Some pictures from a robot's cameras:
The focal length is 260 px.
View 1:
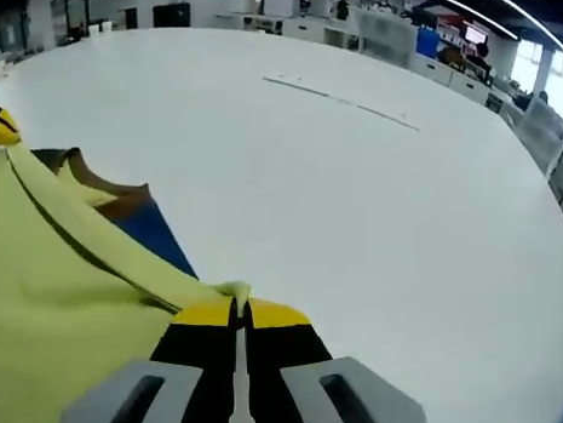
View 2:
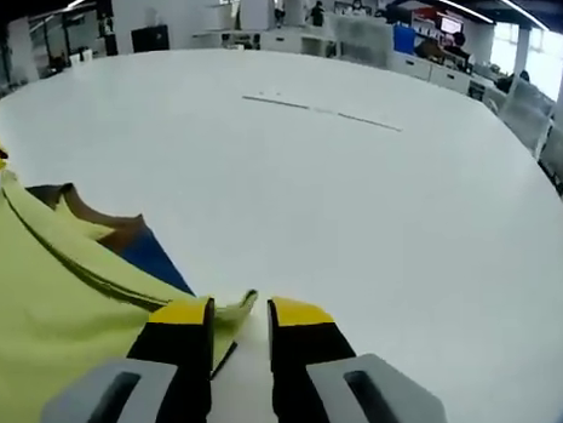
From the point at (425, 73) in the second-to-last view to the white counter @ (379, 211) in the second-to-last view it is two thousand eighty-seven millimetres.
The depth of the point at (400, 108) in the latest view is four hundred seventy millimetres.
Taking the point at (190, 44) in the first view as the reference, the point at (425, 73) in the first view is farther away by nine hundred ninety-two millimetres.
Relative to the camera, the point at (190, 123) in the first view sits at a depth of two hundred seventy-five millimetres.
